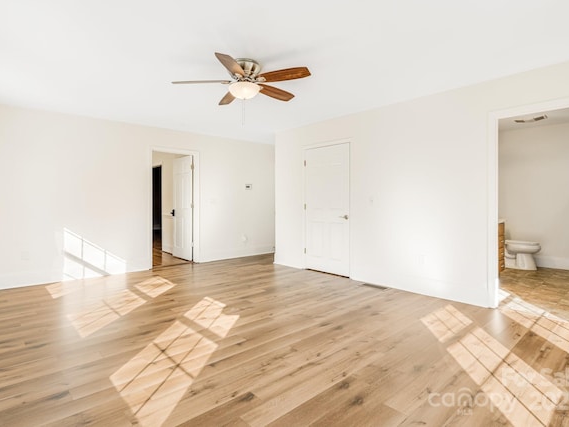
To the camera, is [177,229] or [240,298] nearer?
[240,298]

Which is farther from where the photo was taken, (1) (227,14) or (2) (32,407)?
(1) (227,14)

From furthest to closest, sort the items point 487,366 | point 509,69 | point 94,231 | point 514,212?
point 514,212
point 94,231
point 509,69
point 487,366

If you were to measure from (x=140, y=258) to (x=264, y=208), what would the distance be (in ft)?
9.37

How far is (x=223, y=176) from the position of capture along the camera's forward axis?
264 inches

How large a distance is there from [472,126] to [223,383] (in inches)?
142

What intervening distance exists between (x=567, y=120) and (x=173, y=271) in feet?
22.9

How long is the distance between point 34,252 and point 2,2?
3.55 meters

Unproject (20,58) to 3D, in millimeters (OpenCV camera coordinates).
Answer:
(-2432, -1427, 3018)

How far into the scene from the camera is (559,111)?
481cm

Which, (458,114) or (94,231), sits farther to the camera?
(94,231)

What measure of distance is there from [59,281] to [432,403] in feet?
16.7

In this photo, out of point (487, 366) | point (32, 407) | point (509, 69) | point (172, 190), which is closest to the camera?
point (32, 407)

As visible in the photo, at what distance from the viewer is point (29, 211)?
460 cm

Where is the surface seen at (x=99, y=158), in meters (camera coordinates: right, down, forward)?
(-2.91, -0.87, 5.16)

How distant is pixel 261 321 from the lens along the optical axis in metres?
3.17

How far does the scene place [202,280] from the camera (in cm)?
488

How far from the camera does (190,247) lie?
6459 millimetres

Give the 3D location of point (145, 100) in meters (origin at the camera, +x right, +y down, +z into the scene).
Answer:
(-1.80, -1.46, 4.23)

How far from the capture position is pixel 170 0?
2.17 m

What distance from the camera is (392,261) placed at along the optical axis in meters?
4.46

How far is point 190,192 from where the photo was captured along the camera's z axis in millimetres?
6404

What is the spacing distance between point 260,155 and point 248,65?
4316mm
